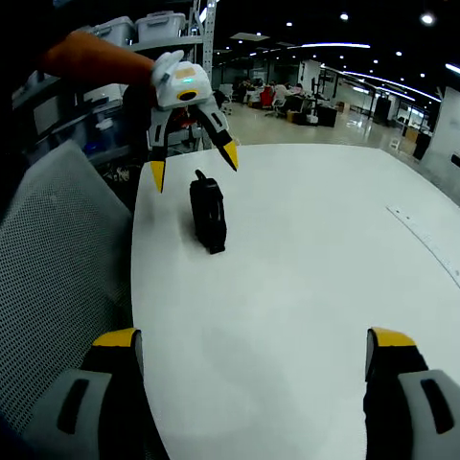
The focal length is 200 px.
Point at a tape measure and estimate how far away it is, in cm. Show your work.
Position in the image: (206, 212)
Edge pixels: (192, 213), (224, 209)
Span in pixels = √((224 − 192)² + (213 − 209)²) = 32 px
True span ≈ 4.9 cm
Depth = focal length × true span ÷ span in pixels = 200 × 4.9 ÷ 32 = 30.6 cm
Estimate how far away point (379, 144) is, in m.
3.763
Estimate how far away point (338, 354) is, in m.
0.200
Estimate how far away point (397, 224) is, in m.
0.399
